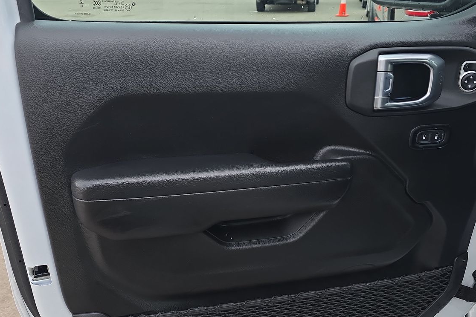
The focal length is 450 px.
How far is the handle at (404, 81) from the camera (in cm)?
71.5
